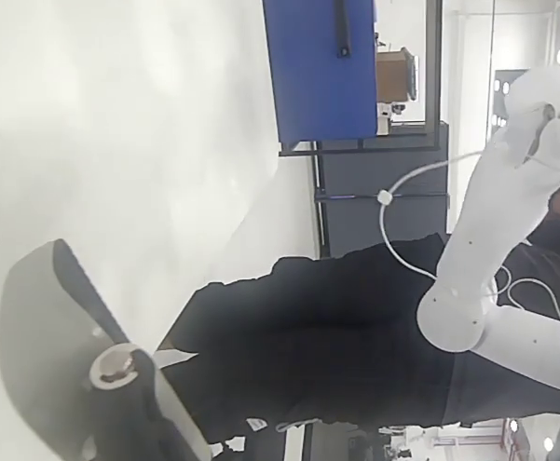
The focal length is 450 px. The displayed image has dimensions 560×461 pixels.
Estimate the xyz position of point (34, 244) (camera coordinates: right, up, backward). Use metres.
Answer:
(-0.103, -0.006, -0.209)

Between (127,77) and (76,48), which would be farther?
(127,77)

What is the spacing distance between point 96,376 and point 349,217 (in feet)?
15.03

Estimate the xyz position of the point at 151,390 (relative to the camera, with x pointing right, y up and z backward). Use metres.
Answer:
(-0.022, -0.028, -0.083)

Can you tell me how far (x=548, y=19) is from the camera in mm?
6268

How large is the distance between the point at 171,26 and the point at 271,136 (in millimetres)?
303

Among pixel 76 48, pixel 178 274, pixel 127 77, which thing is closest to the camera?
pixel 76 48

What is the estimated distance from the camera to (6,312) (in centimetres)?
9.4

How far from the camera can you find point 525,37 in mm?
6424

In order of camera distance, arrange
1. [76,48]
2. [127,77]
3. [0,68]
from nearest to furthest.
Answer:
[0,68]
[76,48]
[127,77]

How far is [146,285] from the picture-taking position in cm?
29.8

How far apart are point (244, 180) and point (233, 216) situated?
2.41 inches

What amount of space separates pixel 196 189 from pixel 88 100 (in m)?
0.14

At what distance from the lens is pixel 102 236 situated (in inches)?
10.11

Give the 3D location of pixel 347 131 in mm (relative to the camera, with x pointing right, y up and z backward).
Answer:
(113, 167, -752)

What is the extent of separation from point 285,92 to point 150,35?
425mm

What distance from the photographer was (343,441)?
1.96 metres

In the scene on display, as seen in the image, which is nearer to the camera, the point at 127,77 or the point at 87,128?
the point at 87,128

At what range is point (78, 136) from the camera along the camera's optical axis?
0.24 metres

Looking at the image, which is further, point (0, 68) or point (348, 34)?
point (348, 34)

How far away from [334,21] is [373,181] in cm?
389.7

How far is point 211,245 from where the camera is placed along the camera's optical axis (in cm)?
41.1

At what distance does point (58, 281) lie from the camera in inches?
3.88
